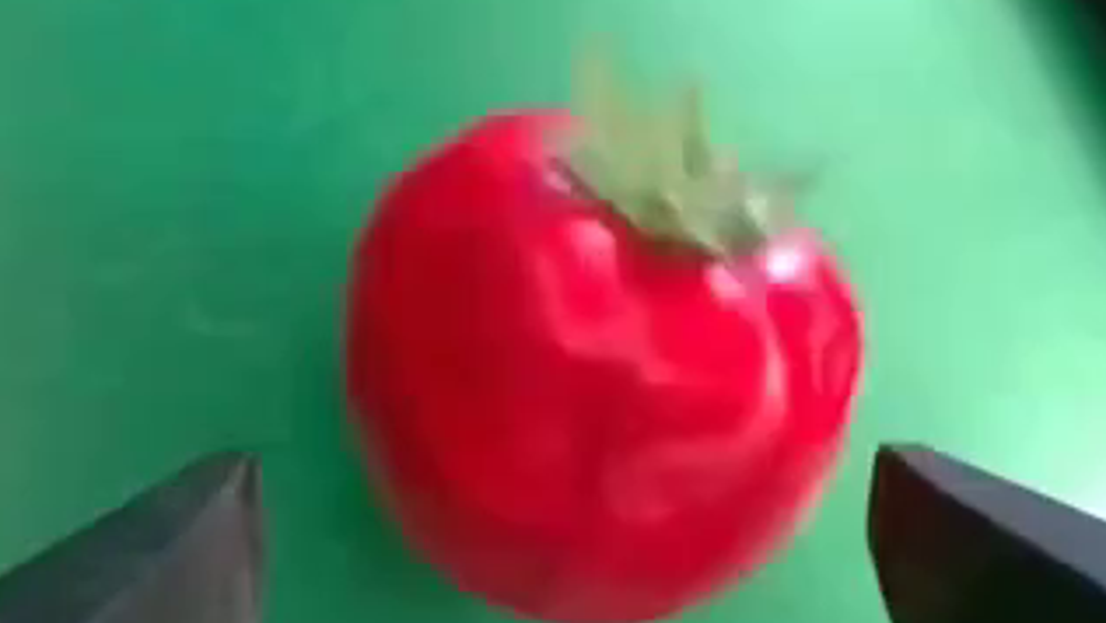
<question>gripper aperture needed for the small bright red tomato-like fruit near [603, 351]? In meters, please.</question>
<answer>approximately 0.060m</answer>
